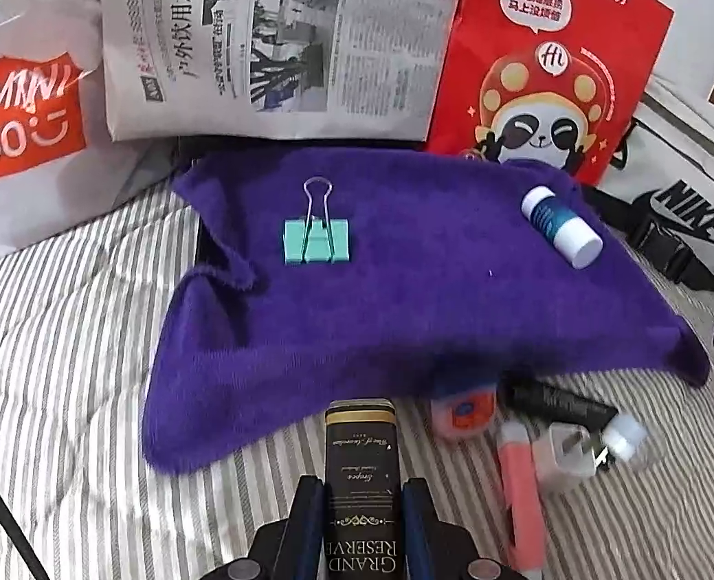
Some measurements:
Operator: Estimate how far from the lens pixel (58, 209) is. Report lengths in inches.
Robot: 10.1
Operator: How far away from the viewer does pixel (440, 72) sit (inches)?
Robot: 12.6
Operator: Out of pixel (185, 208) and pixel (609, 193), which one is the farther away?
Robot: pixel (609, 193)
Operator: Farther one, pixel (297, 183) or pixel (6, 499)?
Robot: pixel (297, 183)
